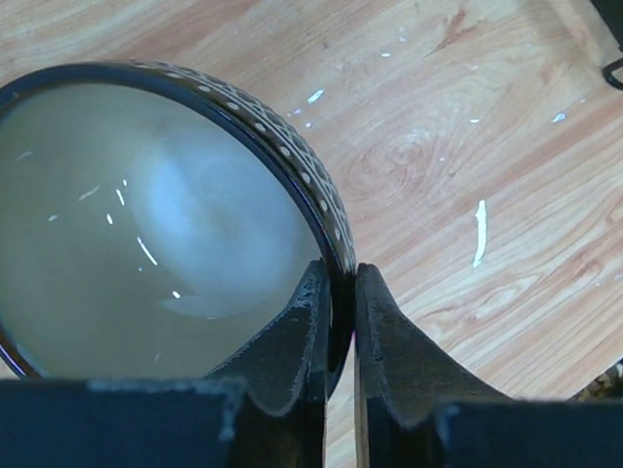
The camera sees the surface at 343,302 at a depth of 11.4 cm.
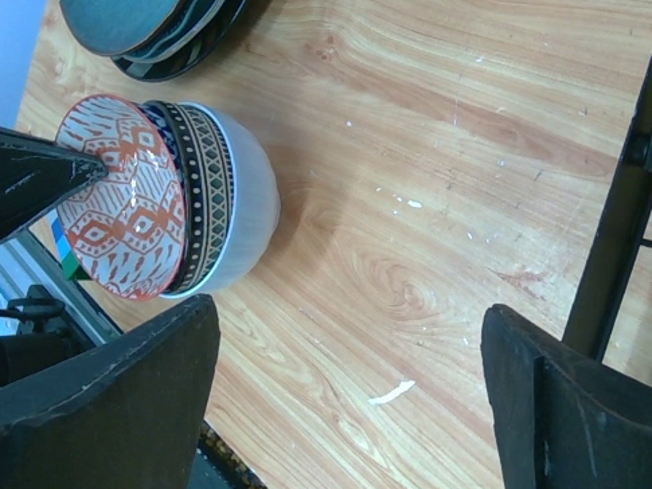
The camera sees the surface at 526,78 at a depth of 27.9 cm.
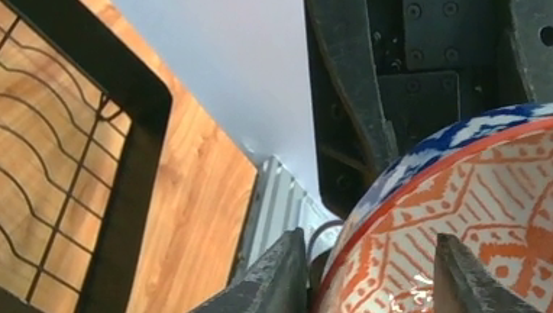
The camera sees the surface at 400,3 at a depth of 25.2 cm.
